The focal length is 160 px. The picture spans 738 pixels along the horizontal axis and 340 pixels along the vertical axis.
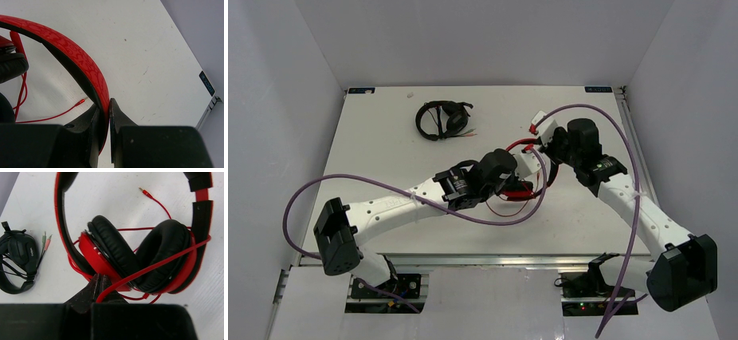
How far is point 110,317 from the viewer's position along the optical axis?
0.033 metres

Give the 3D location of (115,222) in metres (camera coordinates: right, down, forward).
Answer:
(0.009, -0.078, 0.366)

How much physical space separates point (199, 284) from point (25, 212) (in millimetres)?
520

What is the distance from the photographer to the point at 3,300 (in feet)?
1.716

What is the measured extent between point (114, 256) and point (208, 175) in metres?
0.122

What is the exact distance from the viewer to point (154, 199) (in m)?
0.331

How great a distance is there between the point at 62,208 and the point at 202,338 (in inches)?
12.39

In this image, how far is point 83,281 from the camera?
39.3cm

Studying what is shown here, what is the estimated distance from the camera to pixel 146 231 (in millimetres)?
335

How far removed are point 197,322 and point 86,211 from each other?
340 millimetres

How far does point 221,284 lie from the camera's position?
276mm

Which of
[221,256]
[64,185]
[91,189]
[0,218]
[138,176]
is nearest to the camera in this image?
[64,185]

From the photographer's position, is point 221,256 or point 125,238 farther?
point 125,238

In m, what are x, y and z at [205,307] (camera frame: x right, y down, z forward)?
(0.169, 0.092, 0.284)

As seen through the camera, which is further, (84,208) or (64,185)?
(84,208)

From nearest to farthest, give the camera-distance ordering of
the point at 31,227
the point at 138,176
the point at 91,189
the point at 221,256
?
the point at 221,256
the point at 138,176
the point at 91,189
the point at 31,227

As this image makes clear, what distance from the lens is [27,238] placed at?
0.423m

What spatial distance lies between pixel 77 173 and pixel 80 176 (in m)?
0.302

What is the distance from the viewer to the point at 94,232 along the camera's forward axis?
0.522 feet

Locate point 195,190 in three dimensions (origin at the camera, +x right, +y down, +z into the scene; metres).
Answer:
(0.086, -0.068, 0.167)

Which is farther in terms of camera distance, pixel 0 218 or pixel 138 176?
pixel 0 218

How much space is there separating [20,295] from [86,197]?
36.6 centimetres

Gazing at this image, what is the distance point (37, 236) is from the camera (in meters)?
0.469
